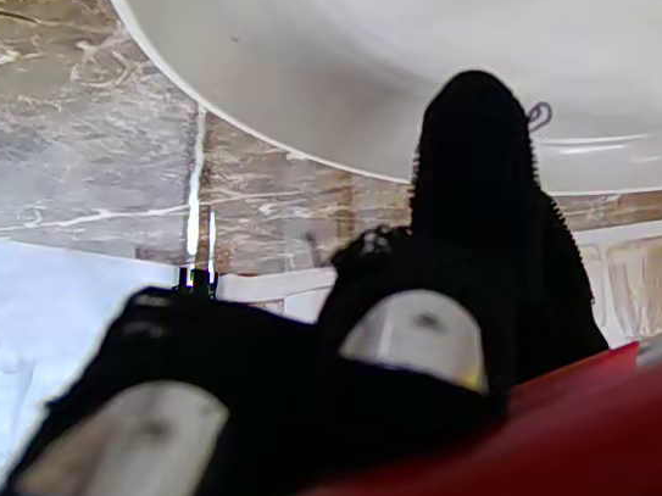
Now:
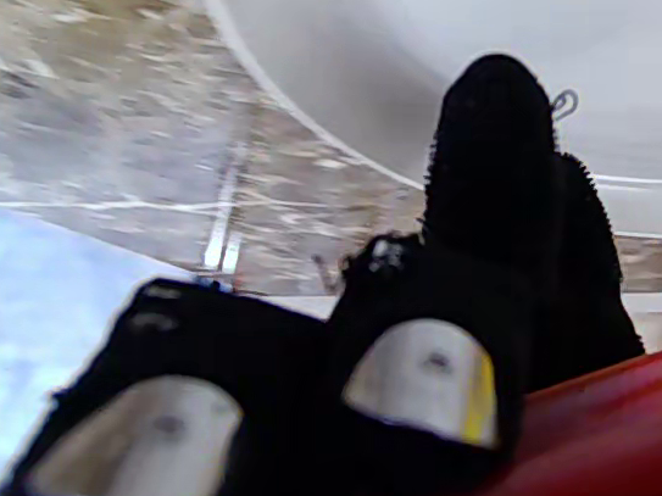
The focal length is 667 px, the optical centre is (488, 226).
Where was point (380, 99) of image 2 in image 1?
[341, 95]
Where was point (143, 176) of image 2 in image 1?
[109, 190]
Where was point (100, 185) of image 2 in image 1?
[66, 204]
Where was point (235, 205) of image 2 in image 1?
[208, 203]
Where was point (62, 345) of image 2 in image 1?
[58, 340]
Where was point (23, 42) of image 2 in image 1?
out of view
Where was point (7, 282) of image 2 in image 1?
out of view
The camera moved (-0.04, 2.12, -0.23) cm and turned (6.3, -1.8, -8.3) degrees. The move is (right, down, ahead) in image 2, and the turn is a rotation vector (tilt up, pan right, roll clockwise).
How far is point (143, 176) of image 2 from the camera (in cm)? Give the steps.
In image 1: (109, 190)
Lens distortion: small
With the camera's turn undone = (109, 190) rotated by (-6.3, 1.8, 8.3) degrees = (141, 211)
Disparity in y = 211 - 176 = 35 px
Pixels from centre = 211 - 226 = -15 px
Depth = (focal length * move down - pixels from centre * move ahead) / disparity = (667 * 2.12 - (-15) * (-0.23)) / 35 = (1414.04 - 3.45) / 35 = 1410.59 / 35 = 40.3 cm
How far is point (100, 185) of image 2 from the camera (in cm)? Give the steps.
In image 1: (66, 204)
Lens distortion: small
With the camera's turn undone = (66, 204) rotated by (-6.3, 1.8, 8.3) degrees = (98, 219)
Disparity in y = 219 - 185 = 34 px
Pixels from centre = 219 - 226 = -7 px
Depth = (focal length * move down - pixels from centre * move ahead) / disparity = (667 * 2.12 - (-7) * (-0.23)) / 34 = (1414.04 - 1.61) / 34 = 1412.43 / 34 = 41.5 cm
